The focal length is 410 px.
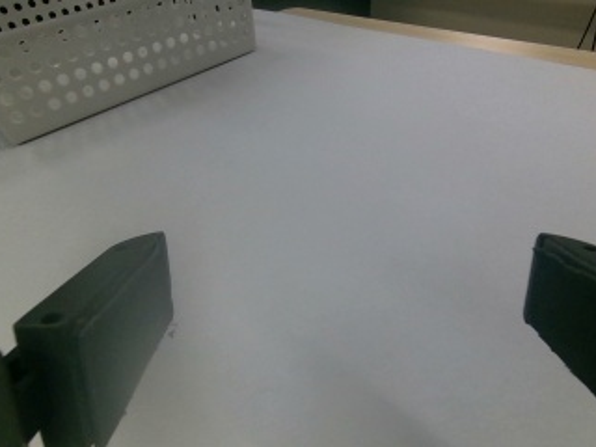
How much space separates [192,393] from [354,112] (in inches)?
9.47

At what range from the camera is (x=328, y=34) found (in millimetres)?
483

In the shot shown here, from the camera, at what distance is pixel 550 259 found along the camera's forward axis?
7.9cm

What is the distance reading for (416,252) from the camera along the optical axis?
20.3 cm

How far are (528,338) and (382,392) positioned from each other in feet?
0.210

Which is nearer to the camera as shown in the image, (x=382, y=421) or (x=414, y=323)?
(x=382, y=421)

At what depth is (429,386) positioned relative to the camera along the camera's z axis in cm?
15.1

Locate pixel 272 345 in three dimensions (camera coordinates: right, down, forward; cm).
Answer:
(-1.1, 5.2, 17.3)

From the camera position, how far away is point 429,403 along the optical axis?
146 millimetres

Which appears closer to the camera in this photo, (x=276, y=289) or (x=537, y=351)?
(x=537, y=351)

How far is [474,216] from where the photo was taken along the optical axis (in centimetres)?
21.7

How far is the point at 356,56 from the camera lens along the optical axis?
415 mm

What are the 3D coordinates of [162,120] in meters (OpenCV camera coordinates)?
(-0.116, -0.089, 0.353)

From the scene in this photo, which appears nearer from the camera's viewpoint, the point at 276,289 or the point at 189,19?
the point at 276,289

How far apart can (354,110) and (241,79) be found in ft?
0.456

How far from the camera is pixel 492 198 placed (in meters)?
0.226

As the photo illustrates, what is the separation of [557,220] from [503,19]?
1374mm
